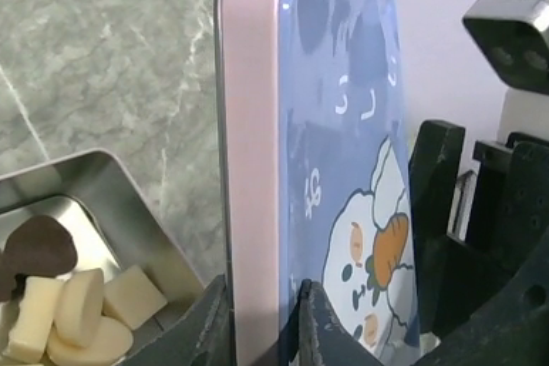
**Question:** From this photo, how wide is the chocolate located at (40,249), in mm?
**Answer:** That'd be about 32 millimeters.

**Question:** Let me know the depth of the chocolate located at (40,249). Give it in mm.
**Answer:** The chocolate located at (40,249) sits about 259 millimeters away.

